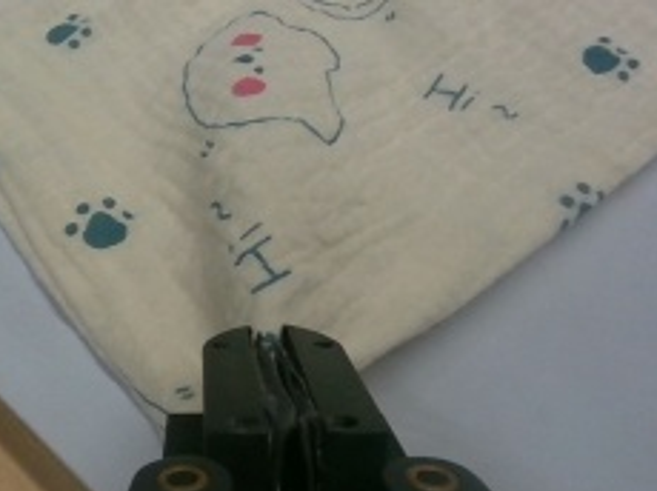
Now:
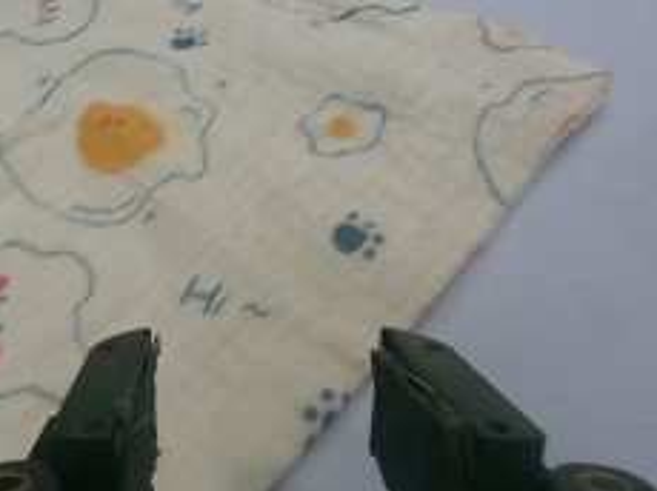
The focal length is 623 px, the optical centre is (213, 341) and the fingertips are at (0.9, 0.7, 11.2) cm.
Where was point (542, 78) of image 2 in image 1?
out of view
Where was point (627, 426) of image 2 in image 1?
out of view
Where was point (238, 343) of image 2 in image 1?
[487, 137]
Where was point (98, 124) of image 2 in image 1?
out of view
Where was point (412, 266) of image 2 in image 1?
out of view
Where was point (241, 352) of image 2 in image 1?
[490, 145]
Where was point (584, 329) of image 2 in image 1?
out of view
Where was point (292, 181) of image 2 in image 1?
[539, 2]
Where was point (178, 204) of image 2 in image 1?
[423, 6]
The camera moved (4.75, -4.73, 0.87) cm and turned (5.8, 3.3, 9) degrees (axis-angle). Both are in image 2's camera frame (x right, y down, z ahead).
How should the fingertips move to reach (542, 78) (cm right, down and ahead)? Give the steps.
Match in image 1: out of view, so can't triangulate
Depth ≈ 21.7 cm
Right of the camera ≈ 11.6 cm
Down from the camera ≈ -9.3 cm
Offset = (right, down, depth) − fingertips = (11.6, -9.3, 21.7) − (0.9, 0.7, 11.2) = (10.7, -10.0, 10.5) cm
Between the fingers? no
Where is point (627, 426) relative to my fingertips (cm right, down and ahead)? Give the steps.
Match in image 1: out of view, so can't triangulate
Depth ≈ 14.4 cm
Right of the camera = (x − centre x) × depth / focal length = (627 − 213) × 14.4 / 623 = 9.6 cm
Down from the camera = (y − centre y) × depth / focal length = (426 − 341) × 14.4 / 623 = 2.0 cm
Offset = (right, down, depth) − fingertips = (9.6, 2.0, 14.4) − (0.9, 0.7, 11.2) = (8.7, 1.3, 3.2) cm
Between the fingers? no
